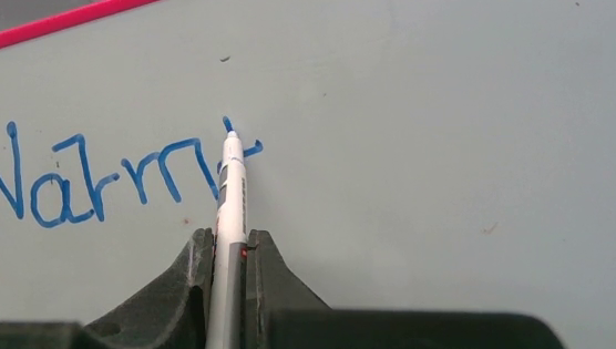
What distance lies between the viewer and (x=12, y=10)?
65.6cm

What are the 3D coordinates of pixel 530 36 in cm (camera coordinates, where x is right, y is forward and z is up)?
(8.5, 19.6, 5.4)

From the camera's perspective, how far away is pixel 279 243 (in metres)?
0.213

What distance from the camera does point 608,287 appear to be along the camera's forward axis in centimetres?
23.5

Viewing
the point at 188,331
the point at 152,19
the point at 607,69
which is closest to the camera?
the point at 188,331

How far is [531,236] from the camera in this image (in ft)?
0.729

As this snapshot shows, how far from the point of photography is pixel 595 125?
0.210 m

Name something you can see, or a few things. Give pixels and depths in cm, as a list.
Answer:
- started stroke [86,180]: 19.9 cm
- white marker [228,246]: 12.5 cm

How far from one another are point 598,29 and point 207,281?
184 mm

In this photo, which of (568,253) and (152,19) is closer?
(152,19)

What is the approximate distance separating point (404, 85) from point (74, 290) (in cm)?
17.5

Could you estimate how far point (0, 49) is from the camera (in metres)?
0.179

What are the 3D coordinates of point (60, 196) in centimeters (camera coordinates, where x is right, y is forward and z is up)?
(-10.9, 20.0, -1.0)

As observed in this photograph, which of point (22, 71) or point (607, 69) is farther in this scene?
point (607, 69)

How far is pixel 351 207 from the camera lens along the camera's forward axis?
0.210 metres

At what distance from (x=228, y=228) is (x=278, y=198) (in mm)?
72

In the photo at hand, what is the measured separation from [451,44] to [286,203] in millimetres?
91

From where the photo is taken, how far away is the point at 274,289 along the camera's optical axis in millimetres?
93
